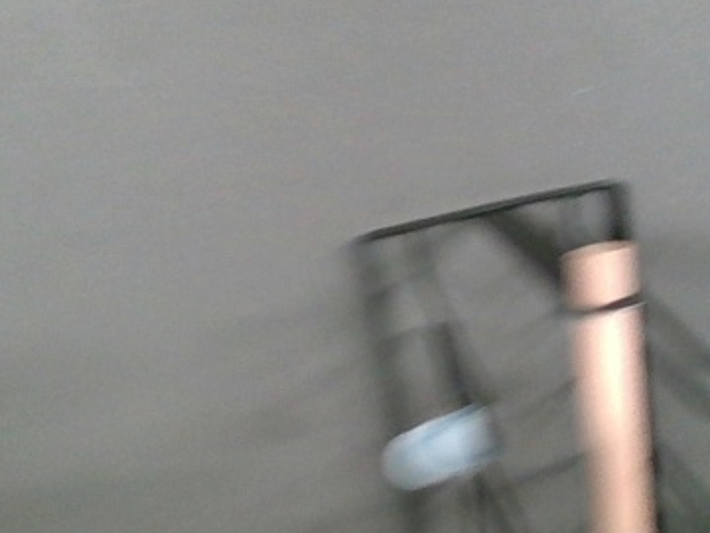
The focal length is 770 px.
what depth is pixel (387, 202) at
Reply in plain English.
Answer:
Depth: 37.4 cm.
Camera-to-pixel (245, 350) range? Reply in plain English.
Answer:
Depth: 38.6 cm.
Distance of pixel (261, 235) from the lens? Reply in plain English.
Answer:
Maybe 37.6 cm.
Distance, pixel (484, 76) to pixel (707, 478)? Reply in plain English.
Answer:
The distance is about 25.0 cm.
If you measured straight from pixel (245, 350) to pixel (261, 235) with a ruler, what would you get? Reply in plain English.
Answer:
5.8 cm or so.
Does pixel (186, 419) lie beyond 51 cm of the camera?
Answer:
No
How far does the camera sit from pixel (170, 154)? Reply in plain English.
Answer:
The depth is 36.8 cm.
